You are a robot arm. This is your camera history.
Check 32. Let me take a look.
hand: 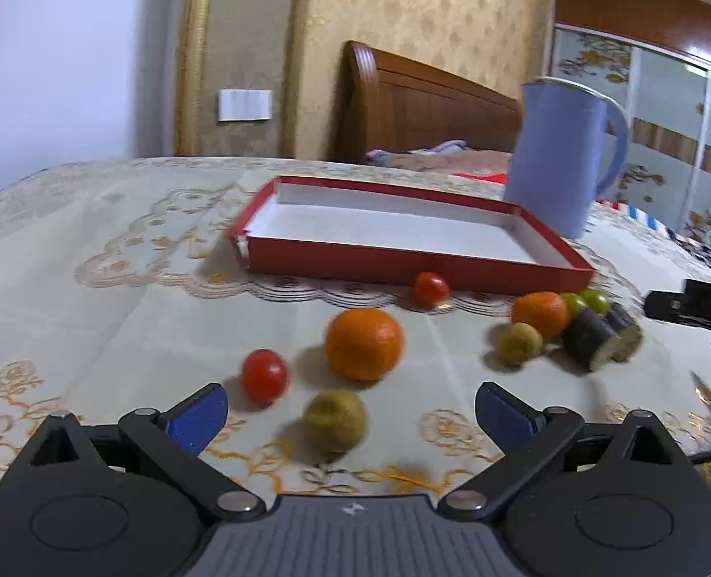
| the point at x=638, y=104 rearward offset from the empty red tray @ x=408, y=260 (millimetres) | 2278 |
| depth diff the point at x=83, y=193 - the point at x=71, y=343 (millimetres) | 270 |
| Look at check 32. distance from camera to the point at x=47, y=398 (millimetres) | 150 |
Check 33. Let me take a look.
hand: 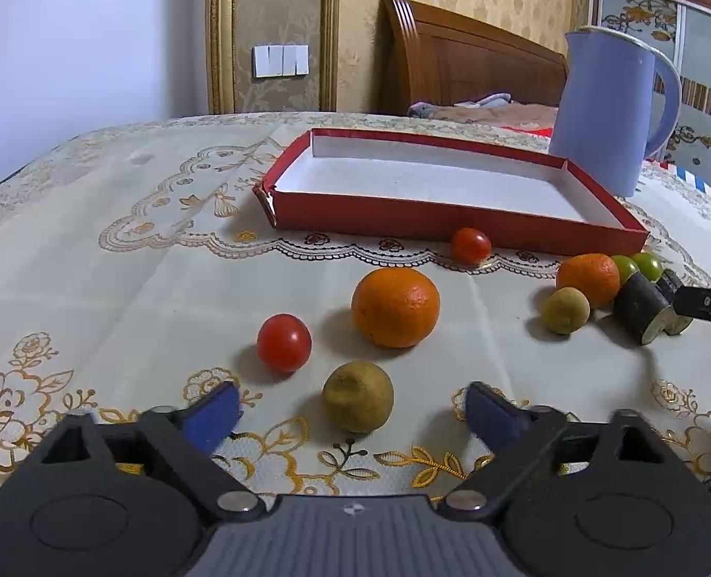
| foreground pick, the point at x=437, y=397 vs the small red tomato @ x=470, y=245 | point at x=437, y=397 |
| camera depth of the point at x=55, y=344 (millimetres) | 171 |
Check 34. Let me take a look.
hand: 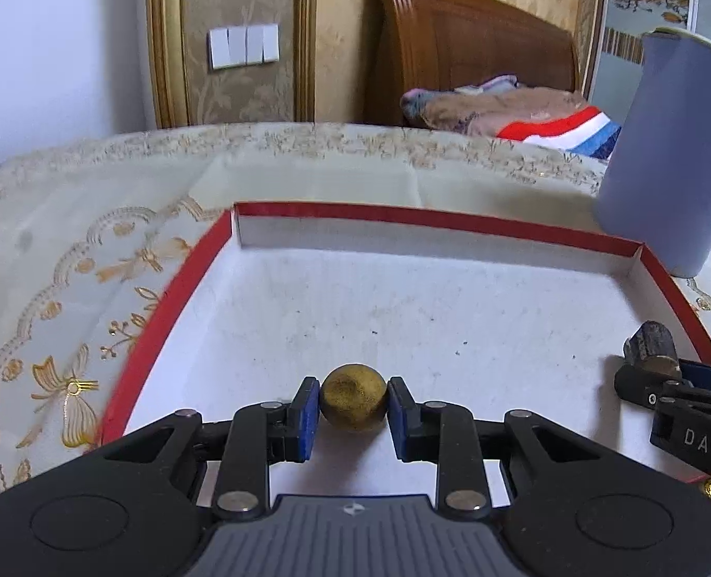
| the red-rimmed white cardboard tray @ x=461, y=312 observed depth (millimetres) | 229 |
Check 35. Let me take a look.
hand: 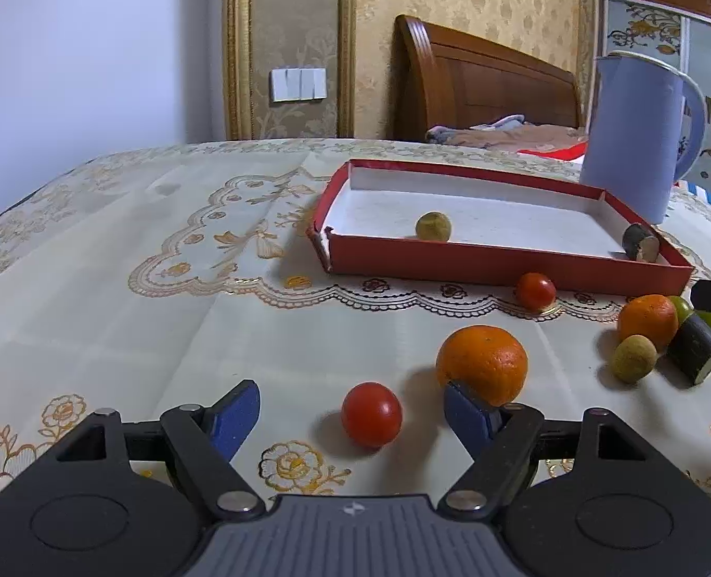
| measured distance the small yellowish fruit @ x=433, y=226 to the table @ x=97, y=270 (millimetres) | 279 |
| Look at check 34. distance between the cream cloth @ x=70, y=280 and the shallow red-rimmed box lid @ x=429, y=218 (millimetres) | 265 |
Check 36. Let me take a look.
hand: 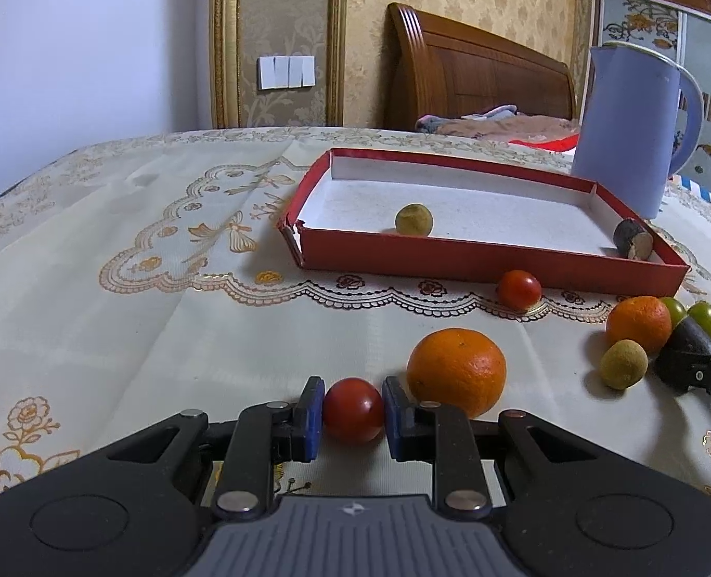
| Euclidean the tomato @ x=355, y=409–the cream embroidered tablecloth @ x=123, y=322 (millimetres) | 159 |
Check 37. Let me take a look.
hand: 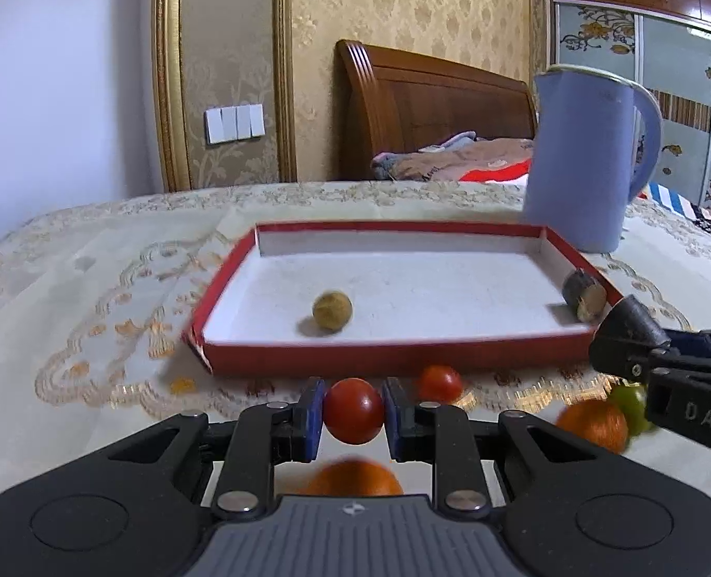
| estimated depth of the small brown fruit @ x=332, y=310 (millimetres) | 276 |
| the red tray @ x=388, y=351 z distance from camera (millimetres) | 226 |
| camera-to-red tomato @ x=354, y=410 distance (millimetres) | 130 |
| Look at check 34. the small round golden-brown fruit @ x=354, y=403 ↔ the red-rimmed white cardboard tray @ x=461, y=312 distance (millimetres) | 117 |
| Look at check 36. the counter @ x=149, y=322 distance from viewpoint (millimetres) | 207 |
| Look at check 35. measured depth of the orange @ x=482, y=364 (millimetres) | 161 |
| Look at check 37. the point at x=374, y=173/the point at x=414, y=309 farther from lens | point at x=374, y=173 |
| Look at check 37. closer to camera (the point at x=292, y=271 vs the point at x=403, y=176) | point at x=292, y=271 |
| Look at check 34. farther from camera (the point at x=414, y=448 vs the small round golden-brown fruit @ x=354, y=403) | small round golden-brown fruit @ x=354, y=403 |
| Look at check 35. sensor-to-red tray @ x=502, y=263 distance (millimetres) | 253 |
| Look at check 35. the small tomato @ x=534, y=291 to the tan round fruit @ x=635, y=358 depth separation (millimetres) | 58 |
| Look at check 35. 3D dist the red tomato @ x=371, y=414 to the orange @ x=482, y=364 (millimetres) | 54 |
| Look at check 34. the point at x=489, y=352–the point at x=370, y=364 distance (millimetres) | 67 |
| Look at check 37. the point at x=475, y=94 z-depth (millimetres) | 1729 |
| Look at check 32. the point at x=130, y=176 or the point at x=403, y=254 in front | point at x=403, y=254 |
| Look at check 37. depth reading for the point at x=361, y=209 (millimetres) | 534 |
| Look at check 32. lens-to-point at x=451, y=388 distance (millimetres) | 213 |
